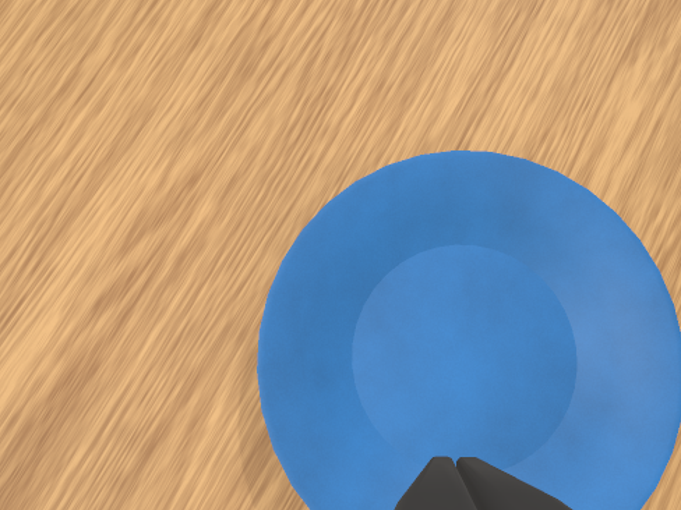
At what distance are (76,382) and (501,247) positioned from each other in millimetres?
202

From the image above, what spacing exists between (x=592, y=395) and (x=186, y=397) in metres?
0.18

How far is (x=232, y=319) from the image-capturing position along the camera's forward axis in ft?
0.90

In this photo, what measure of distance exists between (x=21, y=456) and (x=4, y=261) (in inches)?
3.41

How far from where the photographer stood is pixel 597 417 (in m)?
0.26

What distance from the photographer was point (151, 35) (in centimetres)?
29.8

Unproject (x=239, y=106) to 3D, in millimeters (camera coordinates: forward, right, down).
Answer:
(291, -49, -73)

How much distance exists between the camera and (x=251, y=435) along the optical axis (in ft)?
0.86

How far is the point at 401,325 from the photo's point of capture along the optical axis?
0.27 metres

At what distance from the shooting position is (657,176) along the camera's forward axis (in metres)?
0.28

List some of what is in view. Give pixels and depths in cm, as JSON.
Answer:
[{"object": "plate", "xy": [469, 343], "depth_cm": 26.6}]

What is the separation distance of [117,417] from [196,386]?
0.04 meters

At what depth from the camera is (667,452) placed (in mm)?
239

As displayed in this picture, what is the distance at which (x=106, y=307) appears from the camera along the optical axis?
0.27m

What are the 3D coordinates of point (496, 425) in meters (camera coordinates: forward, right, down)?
(0.260, 0.070, 0.077)
